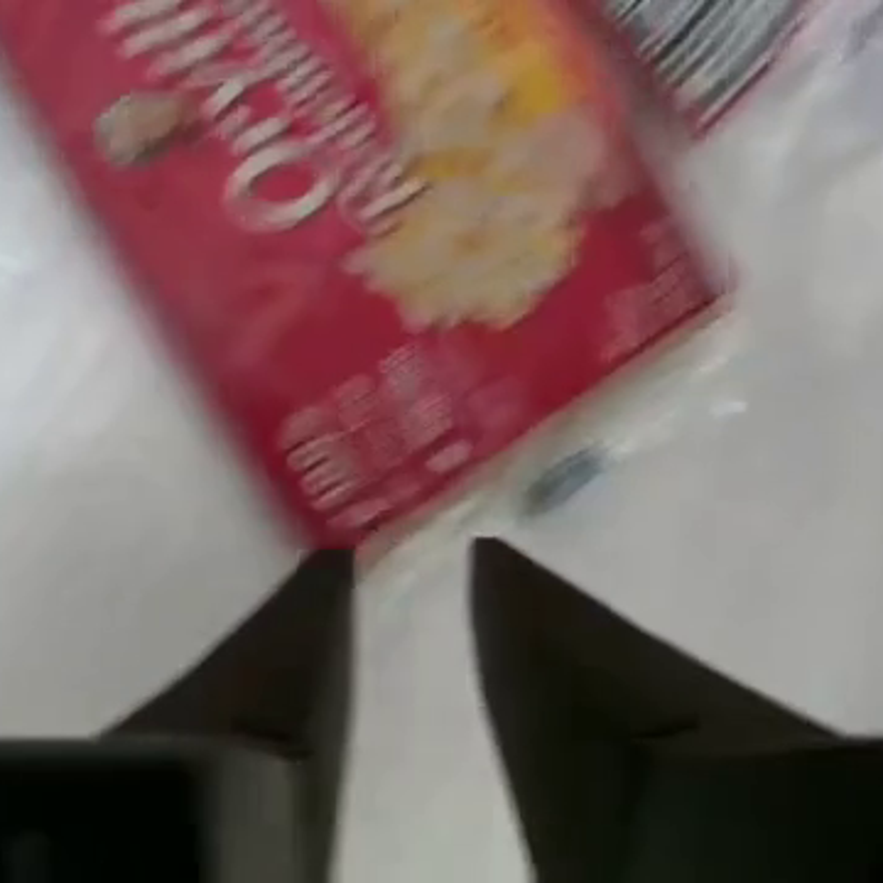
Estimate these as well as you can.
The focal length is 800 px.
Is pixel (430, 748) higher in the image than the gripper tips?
no
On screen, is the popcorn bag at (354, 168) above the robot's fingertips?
yes
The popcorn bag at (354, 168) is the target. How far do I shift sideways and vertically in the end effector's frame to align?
0.8 cm left, 5.4 cm up
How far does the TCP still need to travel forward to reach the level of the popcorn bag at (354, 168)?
~4.8 cm
